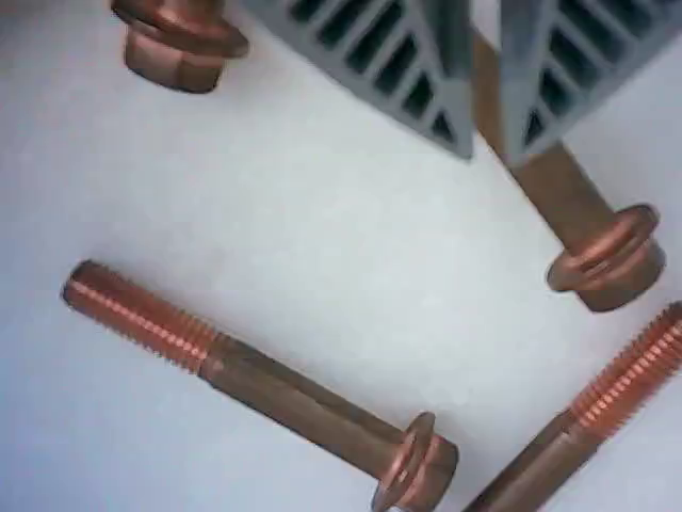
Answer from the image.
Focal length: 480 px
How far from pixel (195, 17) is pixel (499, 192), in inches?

The distance is about 4.8 in.

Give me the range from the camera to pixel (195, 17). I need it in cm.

14.5 cm, roughly.

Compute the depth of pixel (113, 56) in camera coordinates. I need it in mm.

Estimated at 187 mm.

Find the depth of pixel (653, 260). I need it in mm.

156 mm, roughly.

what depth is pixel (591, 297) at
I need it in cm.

Somewhere near 16.1 cm.

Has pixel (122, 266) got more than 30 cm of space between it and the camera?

no

